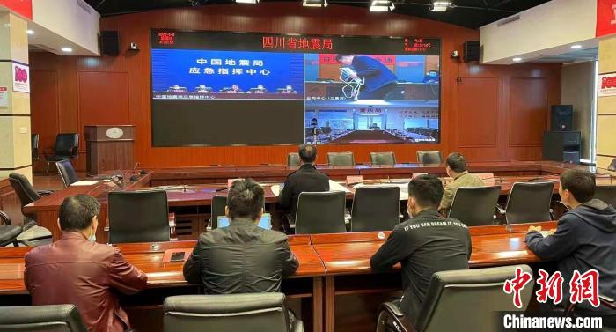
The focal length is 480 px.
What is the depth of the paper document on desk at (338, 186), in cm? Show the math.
Opposite edges: (329, 189), (351, 191)
Actual size: about 22.2 cm
Apparent size = sqrt((351 - 329)^2 + (191 - 189)^2) = 22 px
Depth = focal length * actual size / apparent size = 480 * 22.2 / 22 = 484.4 cm
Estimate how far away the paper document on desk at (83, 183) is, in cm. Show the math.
Opposite edges: (71, 183), (98, 182)
Actual size: about 27.0 cm
Apparent size = sqrt((98 - 71)^2 + (183 - 182)^2) = 27 px
Depth = focal length * actual size / apparent size = 480 * 27.0 / 27 = 480.0 cm
